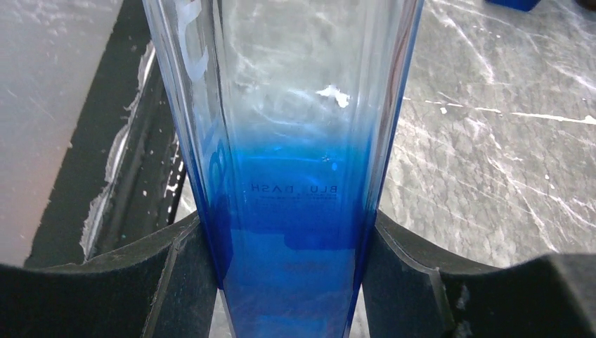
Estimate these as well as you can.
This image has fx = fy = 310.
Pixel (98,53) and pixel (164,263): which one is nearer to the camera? pixel (164,263)
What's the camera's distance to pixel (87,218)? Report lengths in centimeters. 27.8 cm
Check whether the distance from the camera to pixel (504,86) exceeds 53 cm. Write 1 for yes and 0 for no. 0
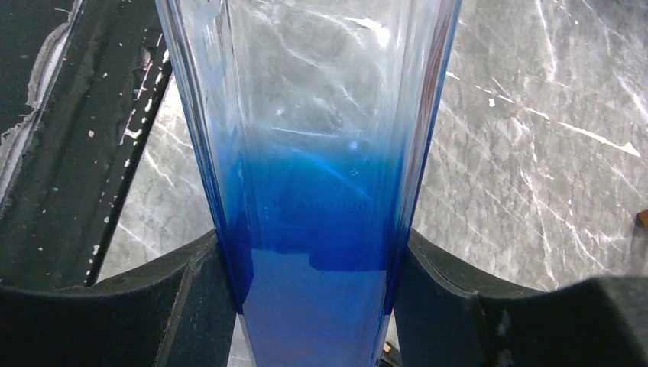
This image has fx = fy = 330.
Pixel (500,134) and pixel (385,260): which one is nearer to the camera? pixel (385,260)
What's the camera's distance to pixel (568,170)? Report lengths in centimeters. 31.0 cm
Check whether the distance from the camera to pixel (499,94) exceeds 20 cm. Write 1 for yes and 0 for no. 1
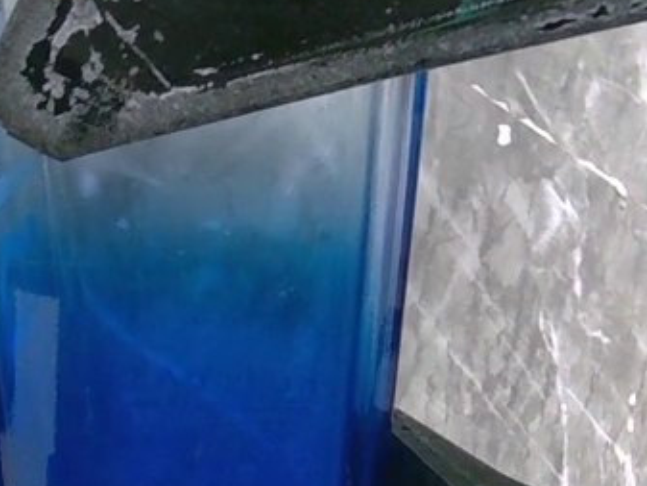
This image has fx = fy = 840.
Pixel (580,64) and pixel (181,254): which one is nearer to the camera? pixel (181,254)
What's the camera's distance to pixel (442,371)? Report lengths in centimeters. 30.1 cm
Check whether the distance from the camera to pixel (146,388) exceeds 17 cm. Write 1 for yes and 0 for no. 0
